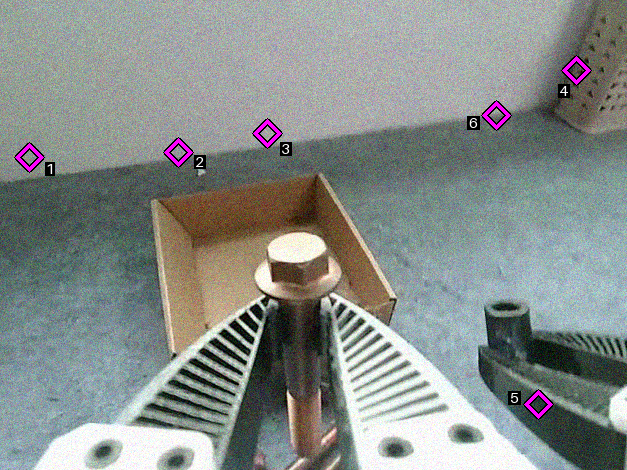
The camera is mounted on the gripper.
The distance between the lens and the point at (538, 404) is 6.1 inches.
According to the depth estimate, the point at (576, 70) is 22.9 inches from the camera.
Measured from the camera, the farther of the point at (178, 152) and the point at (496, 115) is the point at (496, 115).
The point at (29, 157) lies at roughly 17.4 inches from the camera.
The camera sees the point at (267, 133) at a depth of 20.2 inches.
